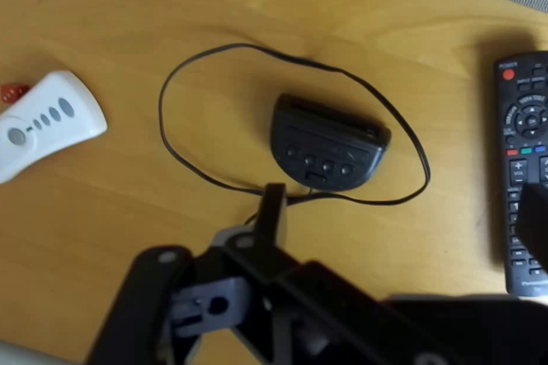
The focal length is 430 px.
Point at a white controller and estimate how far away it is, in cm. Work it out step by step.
Location: (37, 126)
Edge pixels: (16, 101), (44, 157)
Span in pixels = √((44 − 16)² + (157 − 101)²) = 63 px
True span ≈ 5.1 cm
Distance from the camera = focal length × true span / span in pixels = 430 × 5.1 / 63 = 34.8 cm
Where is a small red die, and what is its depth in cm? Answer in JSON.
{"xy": [13, 93], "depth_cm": 37.7}
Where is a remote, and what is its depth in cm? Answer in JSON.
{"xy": [532, 135], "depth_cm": 34.3}
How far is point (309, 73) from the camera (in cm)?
36.1
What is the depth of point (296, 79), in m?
0.36
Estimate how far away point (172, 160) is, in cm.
39.5
